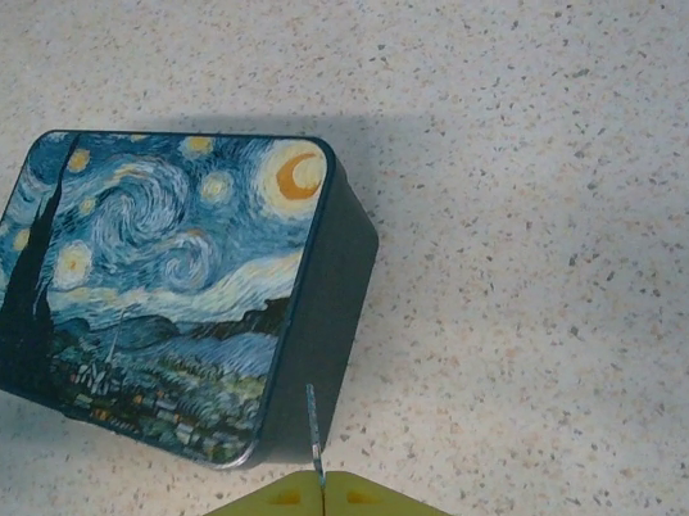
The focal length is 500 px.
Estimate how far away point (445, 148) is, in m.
0.256
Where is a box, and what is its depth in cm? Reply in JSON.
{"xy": [171, 279], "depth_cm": 20.0}
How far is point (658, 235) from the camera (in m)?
0.209
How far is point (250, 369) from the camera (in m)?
0.176
